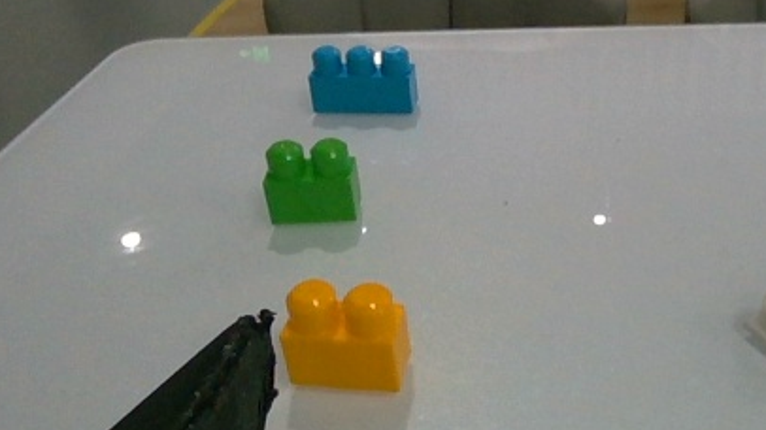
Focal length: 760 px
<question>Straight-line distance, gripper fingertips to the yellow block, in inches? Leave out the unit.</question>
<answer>12.5</answer>
